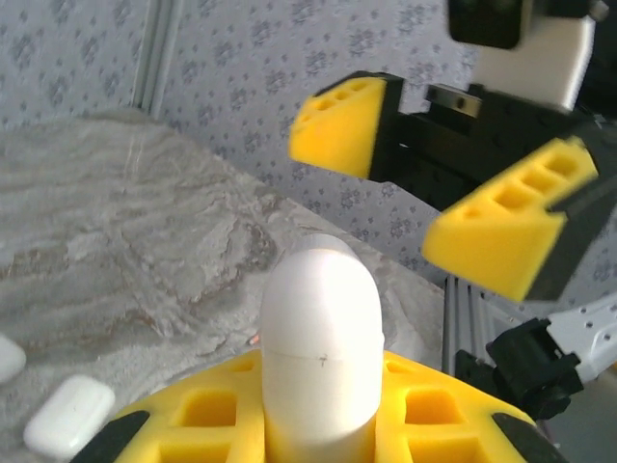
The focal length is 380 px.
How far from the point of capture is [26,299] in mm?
358

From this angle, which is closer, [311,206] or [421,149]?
[421,149]

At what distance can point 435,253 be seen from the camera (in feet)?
0.411

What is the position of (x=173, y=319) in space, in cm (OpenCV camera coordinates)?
(-15.2, 9.5, 41.0)

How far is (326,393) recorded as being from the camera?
0.057 metres

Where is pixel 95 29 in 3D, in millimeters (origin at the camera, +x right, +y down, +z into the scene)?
(-356, -332, 613)

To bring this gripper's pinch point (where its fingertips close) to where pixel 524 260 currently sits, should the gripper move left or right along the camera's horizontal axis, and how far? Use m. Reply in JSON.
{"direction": "right", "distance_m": 0.066}

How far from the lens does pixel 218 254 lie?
52.2 cm

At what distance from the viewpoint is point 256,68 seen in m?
0.715

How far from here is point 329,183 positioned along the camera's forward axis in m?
0.766

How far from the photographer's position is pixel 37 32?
0.530 meters

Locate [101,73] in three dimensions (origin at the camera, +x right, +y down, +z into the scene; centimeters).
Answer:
(-37.9, -28.3, 67.0)

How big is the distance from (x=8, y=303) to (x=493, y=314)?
72.7 cm

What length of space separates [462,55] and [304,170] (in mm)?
346

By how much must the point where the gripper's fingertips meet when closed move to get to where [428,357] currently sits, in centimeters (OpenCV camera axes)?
(16.4, 14.4, 44.7)

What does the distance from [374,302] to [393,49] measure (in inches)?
26.09

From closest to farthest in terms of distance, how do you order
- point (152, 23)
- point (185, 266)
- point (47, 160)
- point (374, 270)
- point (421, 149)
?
point (421, 149), point (185, 266), point (47, 160), point (374, 270), point (152, 23)

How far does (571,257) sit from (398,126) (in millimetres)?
122

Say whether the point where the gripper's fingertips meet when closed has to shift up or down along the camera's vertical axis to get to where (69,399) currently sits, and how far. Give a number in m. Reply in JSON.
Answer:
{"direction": "down", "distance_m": 0.095}

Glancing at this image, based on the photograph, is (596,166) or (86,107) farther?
(86,107)

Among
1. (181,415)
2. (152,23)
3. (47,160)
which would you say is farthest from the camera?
(152,23)

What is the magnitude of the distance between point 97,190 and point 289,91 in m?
0.382

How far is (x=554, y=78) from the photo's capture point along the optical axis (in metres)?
0.163

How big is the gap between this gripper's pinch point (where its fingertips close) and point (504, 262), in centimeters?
7.2

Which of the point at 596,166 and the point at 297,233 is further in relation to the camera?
the point at 297,233

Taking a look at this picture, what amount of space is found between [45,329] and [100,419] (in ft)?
0.361

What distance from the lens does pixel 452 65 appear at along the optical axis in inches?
24.23
